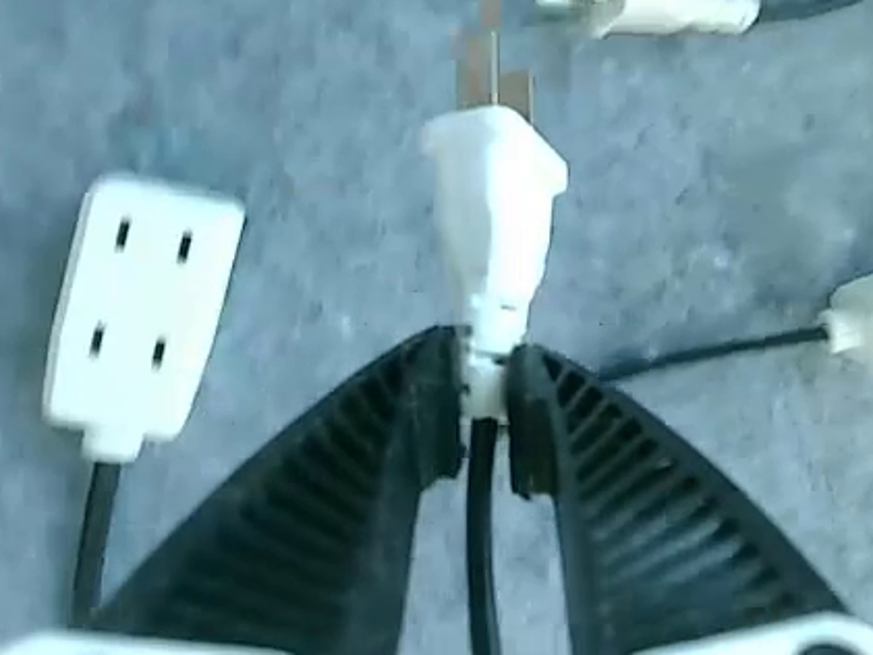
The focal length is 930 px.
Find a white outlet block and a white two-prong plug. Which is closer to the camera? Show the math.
White outlet block: at (142, 305), depth ~ 18.6 cm
White two-prong plug: at (494, 195), depth ~ 13.3 cm
Compare the depths: 13.3 < 18.6
Closer: white two-prong plug
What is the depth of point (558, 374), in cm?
12.1
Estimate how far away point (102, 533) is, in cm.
20.0
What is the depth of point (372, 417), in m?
0.108
